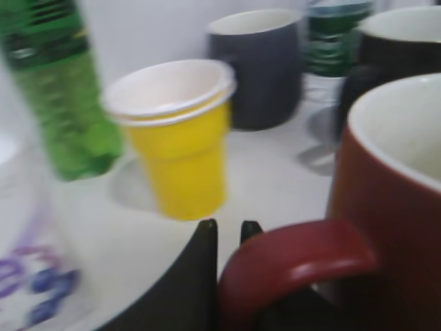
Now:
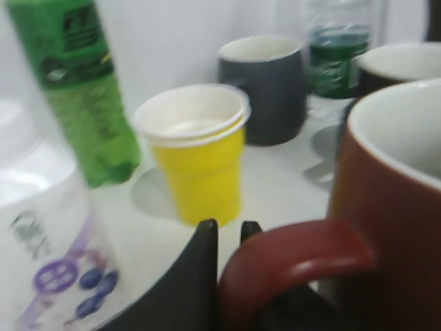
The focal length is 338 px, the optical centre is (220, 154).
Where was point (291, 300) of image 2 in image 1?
on the gripper
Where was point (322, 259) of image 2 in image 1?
on the gripper
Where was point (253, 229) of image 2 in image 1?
on the gripper
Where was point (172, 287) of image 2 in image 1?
on the gripper
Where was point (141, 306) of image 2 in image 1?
on the gripper
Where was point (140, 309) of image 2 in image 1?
on the gripper
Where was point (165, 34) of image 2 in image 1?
out of view
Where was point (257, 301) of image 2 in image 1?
on the gripper
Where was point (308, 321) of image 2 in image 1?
on the gripper
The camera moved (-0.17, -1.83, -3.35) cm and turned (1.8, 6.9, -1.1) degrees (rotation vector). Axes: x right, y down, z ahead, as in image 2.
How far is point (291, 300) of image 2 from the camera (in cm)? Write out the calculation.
In image 1: it moves with the camera, so can't triangulate
Depth ≈ 7.0 cm
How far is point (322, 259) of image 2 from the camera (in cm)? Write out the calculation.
In image 1: it moves with the camera, so can't triangulate
Depth ≈ 7.2 cm
